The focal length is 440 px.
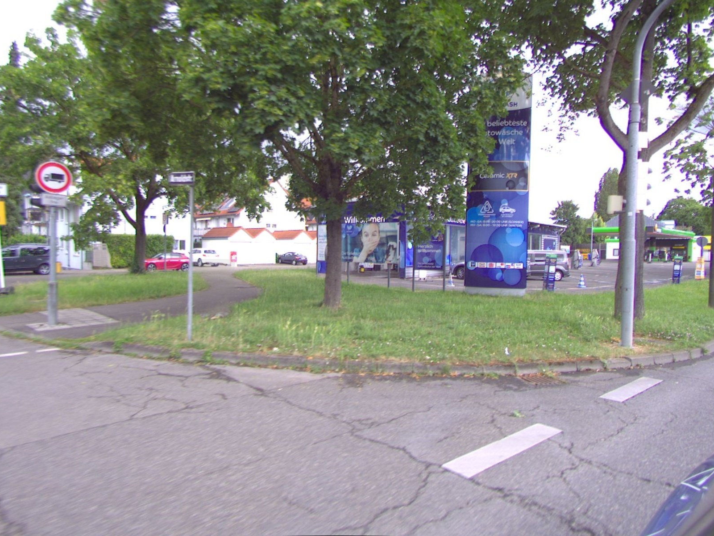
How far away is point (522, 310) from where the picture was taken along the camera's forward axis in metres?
10.8

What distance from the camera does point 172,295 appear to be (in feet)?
42.9

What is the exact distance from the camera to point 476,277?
51.5 feet

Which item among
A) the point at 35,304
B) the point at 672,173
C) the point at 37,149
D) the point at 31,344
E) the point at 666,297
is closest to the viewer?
the point at 31,344

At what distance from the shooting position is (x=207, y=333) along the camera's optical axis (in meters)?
7.12

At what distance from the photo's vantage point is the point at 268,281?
17.0 m

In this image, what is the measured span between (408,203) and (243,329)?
14.1ft

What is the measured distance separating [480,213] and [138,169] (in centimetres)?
1293

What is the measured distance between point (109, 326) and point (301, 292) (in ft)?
18.4

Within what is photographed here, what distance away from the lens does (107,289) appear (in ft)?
40.1

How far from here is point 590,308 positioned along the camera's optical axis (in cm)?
1102

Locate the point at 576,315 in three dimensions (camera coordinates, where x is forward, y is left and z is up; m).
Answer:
(9.70, -4.69, -0.97)

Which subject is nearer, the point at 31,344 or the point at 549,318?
the point at 31,344

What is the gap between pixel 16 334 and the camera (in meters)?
7.57

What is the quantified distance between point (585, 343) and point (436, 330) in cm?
243

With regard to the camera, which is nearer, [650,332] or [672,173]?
[650,332]

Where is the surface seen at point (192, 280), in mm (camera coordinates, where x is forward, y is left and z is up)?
(7097, 2672, -202)

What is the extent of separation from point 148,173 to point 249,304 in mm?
9619

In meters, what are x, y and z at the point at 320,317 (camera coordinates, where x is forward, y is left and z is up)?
(8.47, 0.70, -0.91)

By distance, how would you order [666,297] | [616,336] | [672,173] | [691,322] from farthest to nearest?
1. [672,173]
2. [666,297]
3. [691,322]
4. [616,336]

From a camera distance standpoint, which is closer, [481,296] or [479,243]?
[481,296]

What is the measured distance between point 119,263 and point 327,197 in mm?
28425

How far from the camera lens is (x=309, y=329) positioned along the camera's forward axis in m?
7.43
